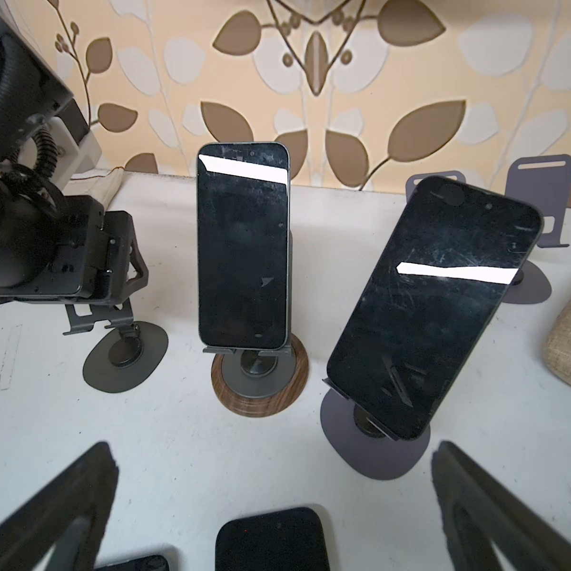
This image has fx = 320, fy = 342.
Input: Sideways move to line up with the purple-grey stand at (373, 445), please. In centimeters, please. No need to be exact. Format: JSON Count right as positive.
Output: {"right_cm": 8}
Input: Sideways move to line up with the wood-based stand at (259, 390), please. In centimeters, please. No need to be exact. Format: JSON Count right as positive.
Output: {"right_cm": -1}
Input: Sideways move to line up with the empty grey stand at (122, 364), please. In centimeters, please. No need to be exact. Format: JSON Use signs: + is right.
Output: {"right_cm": -15}
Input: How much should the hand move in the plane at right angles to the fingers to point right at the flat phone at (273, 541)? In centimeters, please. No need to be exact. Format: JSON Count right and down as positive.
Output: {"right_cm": 0, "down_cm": 15}
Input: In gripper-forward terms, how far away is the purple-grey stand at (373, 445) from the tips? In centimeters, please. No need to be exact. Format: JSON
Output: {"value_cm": 11}
